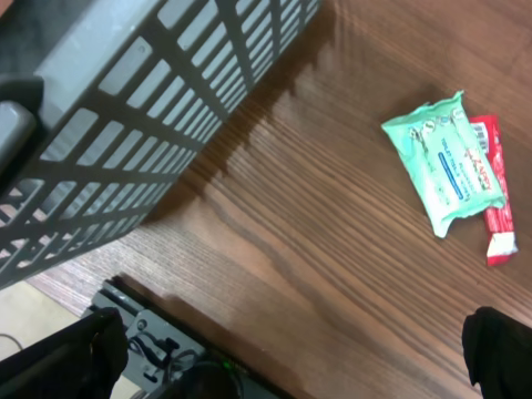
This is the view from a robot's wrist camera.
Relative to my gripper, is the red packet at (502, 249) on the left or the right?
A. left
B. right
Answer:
B
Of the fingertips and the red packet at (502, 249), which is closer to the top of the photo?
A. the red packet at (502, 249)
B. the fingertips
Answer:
A
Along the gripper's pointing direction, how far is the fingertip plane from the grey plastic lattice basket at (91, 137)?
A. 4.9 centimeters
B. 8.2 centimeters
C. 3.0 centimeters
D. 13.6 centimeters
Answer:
B
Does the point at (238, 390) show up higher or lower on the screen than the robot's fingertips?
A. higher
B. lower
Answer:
B
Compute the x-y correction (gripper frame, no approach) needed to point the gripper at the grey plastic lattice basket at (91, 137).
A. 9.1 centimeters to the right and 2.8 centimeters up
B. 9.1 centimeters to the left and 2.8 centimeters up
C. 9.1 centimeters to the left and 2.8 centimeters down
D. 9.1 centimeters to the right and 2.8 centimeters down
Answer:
B
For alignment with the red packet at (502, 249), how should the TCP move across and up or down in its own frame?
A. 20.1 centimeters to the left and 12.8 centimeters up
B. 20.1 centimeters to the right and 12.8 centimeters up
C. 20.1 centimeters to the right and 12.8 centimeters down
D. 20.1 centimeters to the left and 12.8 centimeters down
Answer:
C
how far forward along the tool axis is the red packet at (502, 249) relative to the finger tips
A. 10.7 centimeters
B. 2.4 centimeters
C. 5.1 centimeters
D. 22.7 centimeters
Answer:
D
